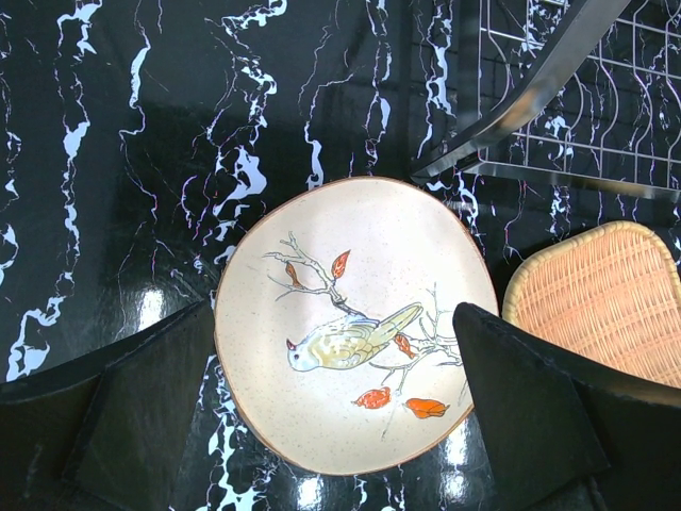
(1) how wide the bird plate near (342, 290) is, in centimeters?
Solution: It's about 19.4 centimeters across.
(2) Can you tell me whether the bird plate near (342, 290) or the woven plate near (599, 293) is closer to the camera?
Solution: The nearer one is the bird plate.
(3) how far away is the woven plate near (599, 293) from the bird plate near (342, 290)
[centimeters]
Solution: It comes to 26.8 centimeters.
